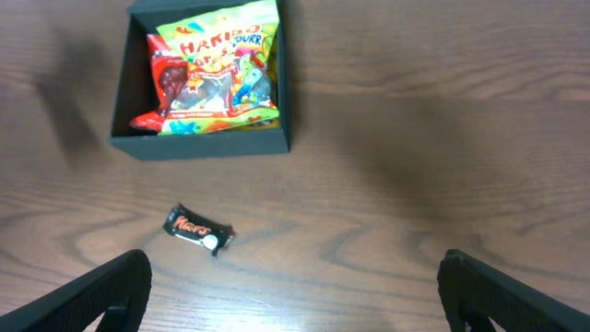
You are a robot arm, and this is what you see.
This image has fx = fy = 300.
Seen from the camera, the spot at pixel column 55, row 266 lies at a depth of 37.0cm.
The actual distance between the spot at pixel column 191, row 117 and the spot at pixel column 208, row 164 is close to 8.4cm.
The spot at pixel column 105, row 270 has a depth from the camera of 7.8cm.
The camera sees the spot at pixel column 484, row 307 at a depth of 7.2cm.
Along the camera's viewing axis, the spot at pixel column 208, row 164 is 39.6cm out.
